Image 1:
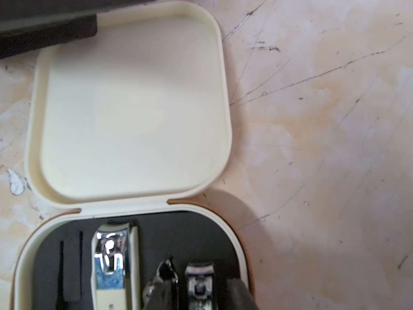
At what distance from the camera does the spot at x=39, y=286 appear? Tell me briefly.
0.111 meters from the camera.
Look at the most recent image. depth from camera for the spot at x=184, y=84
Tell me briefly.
It's 0.136 meters away.
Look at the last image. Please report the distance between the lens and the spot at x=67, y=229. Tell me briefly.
It's about 0.114 meters away.
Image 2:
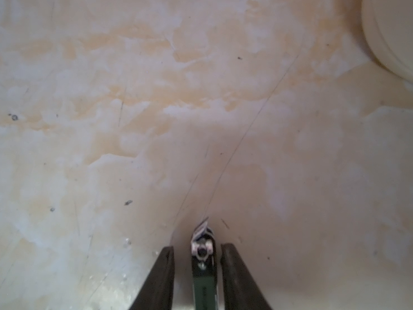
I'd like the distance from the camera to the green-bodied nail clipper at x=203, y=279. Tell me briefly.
0.093 meters.
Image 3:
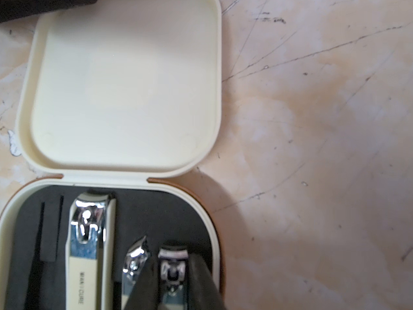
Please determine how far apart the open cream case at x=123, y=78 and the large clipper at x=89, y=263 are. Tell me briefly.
The distance is about 0.092 meters.
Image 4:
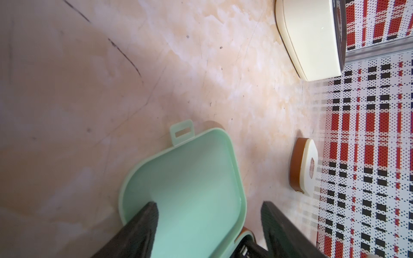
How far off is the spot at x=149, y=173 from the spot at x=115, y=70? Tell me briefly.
About 0.063 meters apart.
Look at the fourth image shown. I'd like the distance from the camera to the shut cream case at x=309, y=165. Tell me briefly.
0.307 meters.
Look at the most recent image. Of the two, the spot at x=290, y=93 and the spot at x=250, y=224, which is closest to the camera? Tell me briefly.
The spot at x=250, y=224 is nearer.
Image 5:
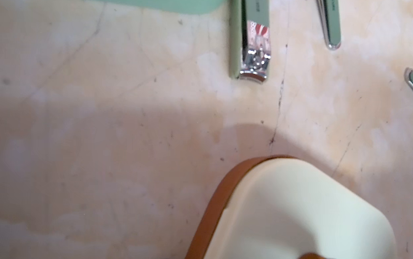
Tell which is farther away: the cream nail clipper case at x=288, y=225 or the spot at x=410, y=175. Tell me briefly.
The spot at x=410, y=175 is farther.
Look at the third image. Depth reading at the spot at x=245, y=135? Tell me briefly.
I'd say 0.119 meters.
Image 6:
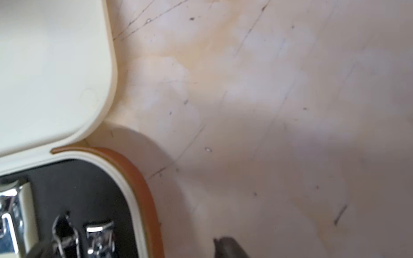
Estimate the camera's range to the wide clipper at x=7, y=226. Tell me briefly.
The depth is 0.117 meters.
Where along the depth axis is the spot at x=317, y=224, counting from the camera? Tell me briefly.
About 0.128 meters from the camera.
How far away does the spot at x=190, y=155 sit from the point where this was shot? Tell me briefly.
I'd estimate 0.130 meters.
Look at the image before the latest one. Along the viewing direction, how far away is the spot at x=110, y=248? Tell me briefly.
It's 0.091 meters away.
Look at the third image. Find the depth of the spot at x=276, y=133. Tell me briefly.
Somewhere near 0.120 meters.
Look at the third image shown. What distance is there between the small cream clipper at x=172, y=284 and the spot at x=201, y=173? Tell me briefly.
About 0.050 meters apart.
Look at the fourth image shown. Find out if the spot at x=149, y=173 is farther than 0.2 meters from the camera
No.
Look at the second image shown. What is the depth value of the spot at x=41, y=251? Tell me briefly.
It's about 0.096 meters away.
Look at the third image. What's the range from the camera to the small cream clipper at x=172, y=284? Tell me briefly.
Roughly 0.087 meters from the viewpoint.
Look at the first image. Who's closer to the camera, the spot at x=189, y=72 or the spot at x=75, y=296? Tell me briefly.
Should be the spot at x=75, y=296.
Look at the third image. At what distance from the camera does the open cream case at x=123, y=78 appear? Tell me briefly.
0.118 meters.
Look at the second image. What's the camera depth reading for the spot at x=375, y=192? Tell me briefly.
Estimated at 0.108 meters.
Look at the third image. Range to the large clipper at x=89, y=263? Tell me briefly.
0.097 meters from the camera.
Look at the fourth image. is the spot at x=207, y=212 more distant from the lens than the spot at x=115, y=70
Yes.
